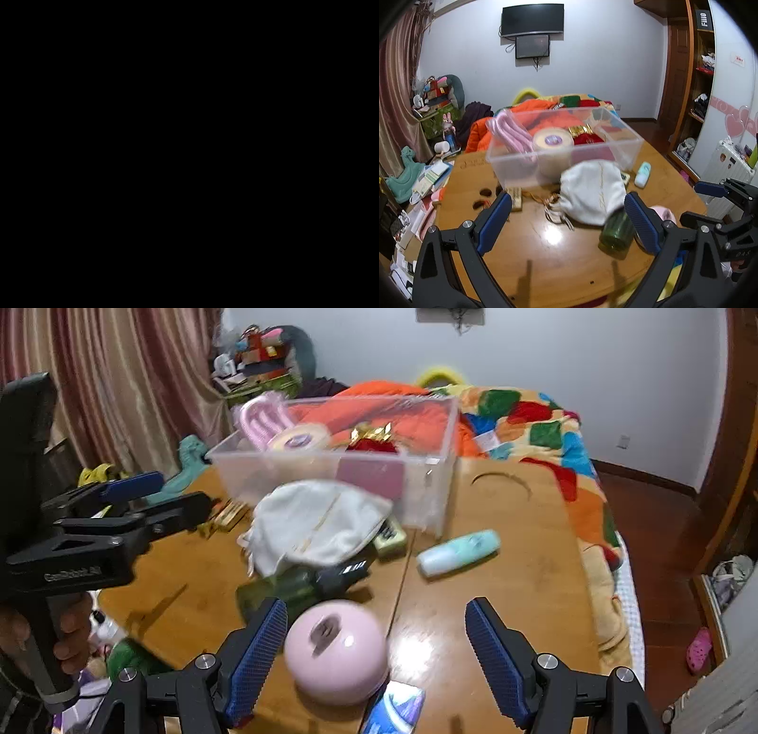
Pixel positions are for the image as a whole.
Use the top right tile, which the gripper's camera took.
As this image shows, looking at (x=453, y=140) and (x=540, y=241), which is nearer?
(x=540, y=241)

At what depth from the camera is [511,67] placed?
1433mm

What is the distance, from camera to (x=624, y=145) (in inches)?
8.98

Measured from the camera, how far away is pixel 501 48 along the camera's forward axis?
1255 mm

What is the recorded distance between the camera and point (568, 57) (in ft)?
4.973

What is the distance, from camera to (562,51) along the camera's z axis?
146.5 cm

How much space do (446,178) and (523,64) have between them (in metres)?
1.503

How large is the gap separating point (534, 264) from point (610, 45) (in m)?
2.153

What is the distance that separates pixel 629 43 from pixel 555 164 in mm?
2195

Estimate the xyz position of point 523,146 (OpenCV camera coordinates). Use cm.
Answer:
(-8.4, -1.2, 26.6)

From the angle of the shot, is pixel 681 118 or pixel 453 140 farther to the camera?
pixel 681 118

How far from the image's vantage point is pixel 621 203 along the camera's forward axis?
0.183 meters

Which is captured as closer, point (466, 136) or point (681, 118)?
point (466, 136)

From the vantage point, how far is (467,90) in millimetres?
1403

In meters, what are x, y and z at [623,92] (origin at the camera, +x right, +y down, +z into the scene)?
(0.826, -0.907, 1.951)

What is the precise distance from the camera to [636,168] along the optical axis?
0.291 metres

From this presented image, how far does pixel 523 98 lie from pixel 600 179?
5.756ft
